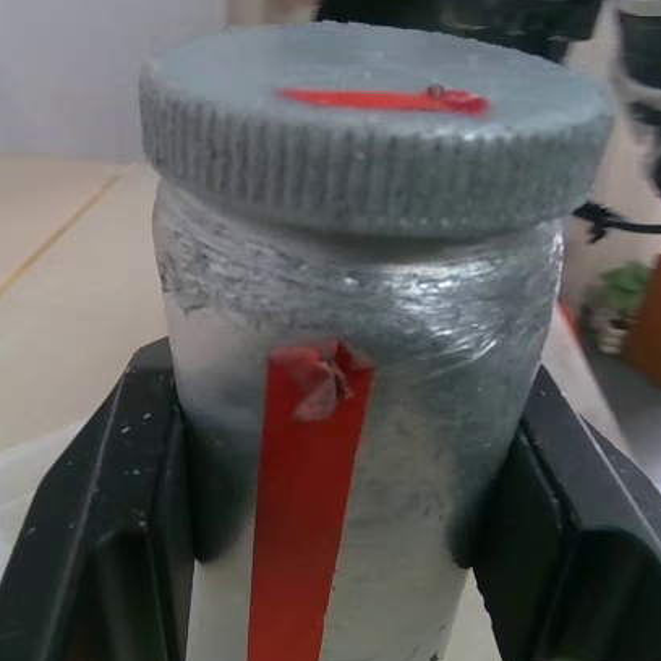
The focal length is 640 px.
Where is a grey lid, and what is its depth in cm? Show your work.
Location: (511, 179)
Edge pixels: (142, 112), (602, 147)
Size in pixels = √((602 − 142)² + (147 − 112)²) = 461 px
Actual size ≈ 4.2 cm
Distance from the camera = focal length × actual size ÷ size in pixels = 640 × 4.2 ÷ 461 = 5.8 cm
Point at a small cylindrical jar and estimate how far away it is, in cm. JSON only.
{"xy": [392, 235], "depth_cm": 5.4}
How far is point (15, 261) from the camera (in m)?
0.476
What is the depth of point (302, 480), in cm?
6.2
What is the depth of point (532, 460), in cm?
6.5
